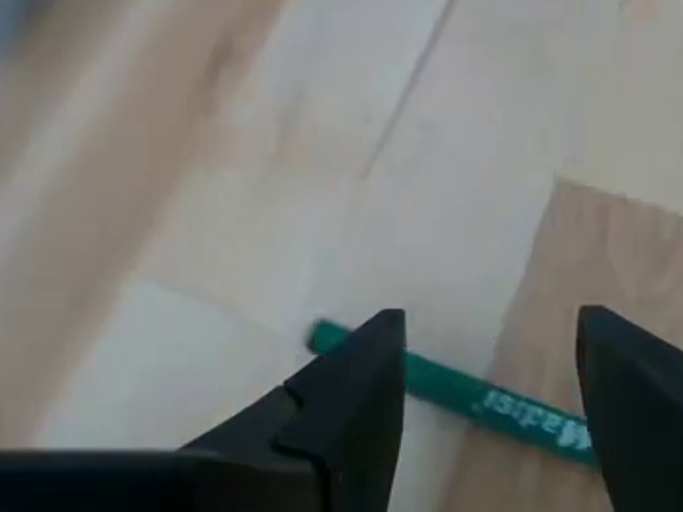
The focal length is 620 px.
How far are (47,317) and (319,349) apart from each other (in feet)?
0.227

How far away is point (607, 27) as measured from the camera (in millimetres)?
149

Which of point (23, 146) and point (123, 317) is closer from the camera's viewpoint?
point (123, 317)

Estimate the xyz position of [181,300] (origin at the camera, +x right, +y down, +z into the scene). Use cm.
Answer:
(-3.6, 1.0, 15.2)

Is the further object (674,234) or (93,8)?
(93,8)

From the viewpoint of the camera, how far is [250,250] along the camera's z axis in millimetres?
153

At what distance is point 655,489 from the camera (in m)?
0.073

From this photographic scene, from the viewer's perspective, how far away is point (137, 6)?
0.620 ft

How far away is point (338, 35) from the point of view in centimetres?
16.8

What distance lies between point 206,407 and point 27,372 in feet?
0.147

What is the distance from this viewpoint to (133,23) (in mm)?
187

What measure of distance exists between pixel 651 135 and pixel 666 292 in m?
0.039

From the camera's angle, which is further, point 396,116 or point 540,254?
point 396,116

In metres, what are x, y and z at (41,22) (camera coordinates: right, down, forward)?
(-0.088, -0.069, 0.195)

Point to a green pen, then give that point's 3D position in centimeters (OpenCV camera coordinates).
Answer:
[453, 395], at (2.3, 2.8, 12.4)

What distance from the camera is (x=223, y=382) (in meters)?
0.143

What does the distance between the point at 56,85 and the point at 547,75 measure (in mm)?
135

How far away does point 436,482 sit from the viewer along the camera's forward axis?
124 mm
